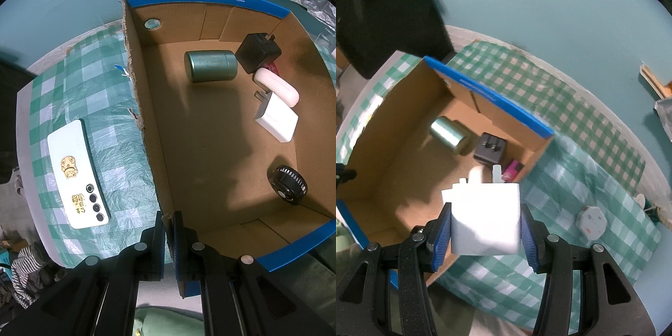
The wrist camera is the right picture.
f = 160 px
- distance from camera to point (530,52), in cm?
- About 60.9 centimetres.
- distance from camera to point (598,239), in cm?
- About 26.5 centimetres.
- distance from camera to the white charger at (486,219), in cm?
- About 9.6 centimetres.
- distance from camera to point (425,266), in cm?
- About 5.6 centimetres.
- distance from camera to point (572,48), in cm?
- About 44.5 centimetres.
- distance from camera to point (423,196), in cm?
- About 27.0 centimetres.
